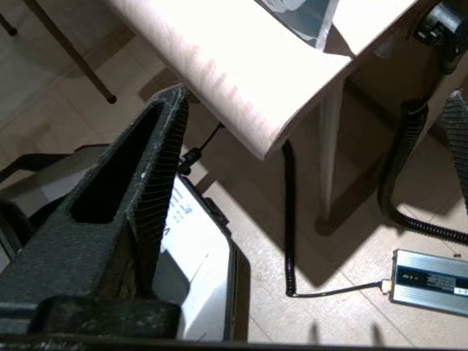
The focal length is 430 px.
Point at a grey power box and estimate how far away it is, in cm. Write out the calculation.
Pixel: (438, 283)
Endpoints: (438, 311), (449, 258)
Span in the image = √((449 - 438)² + (311 - 258)²) = 54 px
Actual span ≈ 11.3 cm
Distance from the camera = focal length × actual span / span in the image = 430 × 11.3 / 54 = 90.0 cm
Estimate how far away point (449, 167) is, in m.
1.016
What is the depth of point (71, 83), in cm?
117.8
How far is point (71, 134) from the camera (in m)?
1.124
